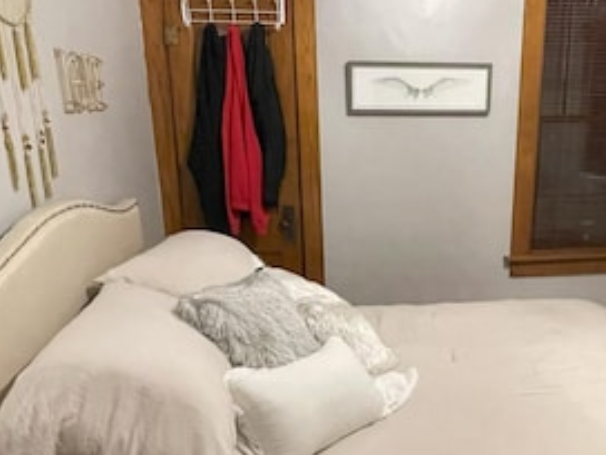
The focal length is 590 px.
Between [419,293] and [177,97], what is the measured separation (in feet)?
5.31

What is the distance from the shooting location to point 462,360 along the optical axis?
1.83 m

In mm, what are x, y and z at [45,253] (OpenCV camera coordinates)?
(-605, 75, 1563)

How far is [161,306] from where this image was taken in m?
1.63

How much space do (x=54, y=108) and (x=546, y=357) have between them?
1.71 meters

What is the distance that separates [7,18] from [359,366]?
126 cm

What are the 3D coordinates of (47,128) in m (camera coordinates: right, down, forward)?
(-0.71, -0.27, 1.88)

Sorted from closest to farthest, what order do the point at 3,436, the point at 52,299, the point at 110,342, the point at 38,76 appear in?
the point at 3,436, the point at 110,342, the point at 52,299, the point at 38,76

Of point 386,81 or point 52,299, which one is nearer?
point 52,299

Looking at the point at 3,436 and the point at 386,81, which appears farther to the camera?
the point at 386,81

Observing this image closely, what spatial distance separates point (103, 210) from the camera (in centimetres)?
206

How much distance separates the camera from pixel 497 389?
1599mm

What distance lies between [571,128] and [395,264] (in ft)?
4.05

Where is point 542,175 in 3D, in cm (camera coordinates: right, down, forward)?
(137, -29, 315)

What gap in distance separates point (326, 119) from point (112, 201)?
1.16 m

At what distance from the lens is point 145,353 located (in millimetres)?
1273

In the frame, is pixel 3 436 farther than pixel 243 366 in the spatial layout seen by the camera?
No

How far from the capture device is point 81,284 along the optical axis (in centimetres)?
178

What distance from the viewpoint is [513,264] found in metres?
3.17

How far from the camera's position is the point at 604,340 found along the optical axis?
185 centimetres

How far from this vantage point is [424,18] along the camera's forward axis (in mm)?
3004

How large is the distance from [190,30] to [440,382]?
7.09 feet

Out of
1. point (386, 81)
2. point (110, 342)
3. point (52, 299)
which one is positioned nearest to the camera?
point (110, 342)
